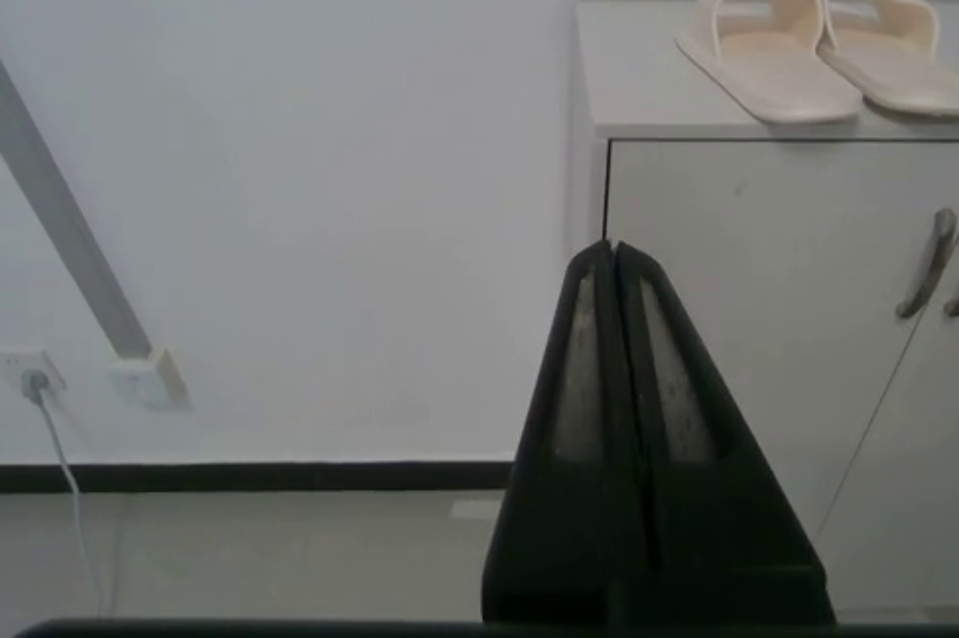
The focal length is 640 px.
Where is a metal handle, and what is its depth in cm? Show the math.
Pixel: (938, 255)
Edge pixels: (909, 315), (952, 211)
Apparent span = √((952 - 909)² + (315 - 211)²) = 113 px
Actual span ≈ 8.4 cm
Distance from the camera = focal length · actual span / apparent span = 640 · 8.4 / 113 = 47.6 cm
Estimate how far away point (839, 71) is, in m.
0.412
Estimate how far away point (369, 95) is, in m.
0.644
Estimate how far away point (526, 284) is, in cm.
78.7
